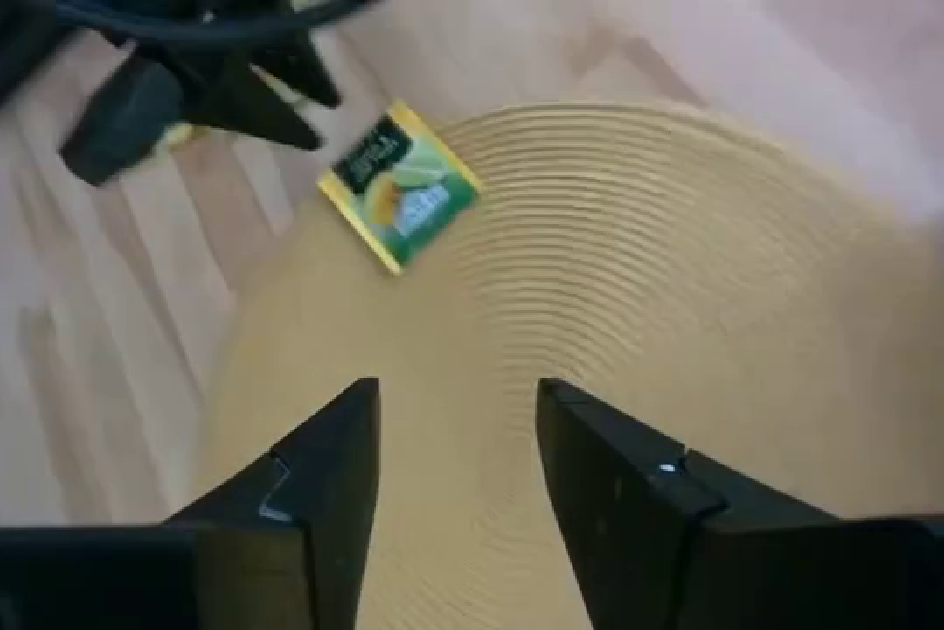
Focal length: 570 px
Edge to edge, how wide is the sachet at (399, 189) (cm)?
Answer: around 6.7 cm
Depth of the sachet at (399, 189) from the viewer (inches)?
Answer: around 12.0 in
